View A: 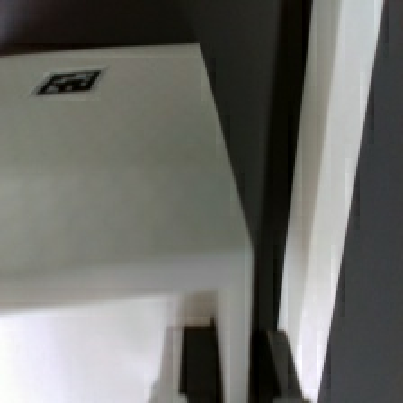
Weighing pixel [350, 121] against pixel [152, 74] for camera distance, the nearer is pixel [152, 74].
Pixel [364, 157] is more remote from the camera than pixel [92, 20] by 0.035 m.
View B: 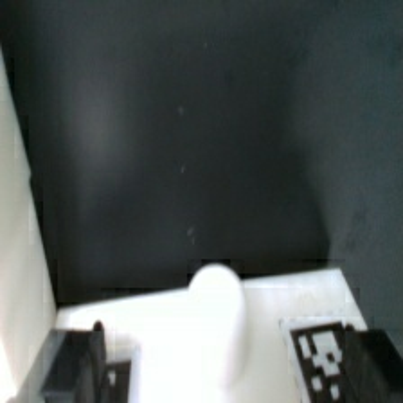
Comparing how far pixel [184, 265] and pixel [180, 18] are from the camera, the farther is pixel [184, 265].
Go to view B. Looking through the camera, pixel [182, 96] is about 0.096 m away.
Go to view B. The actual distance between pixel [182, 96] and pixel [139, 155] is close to 0.019 m.
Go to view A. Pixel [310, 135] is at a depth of 0.167 m.
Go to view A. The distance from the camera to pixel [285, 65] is 0.170 m.
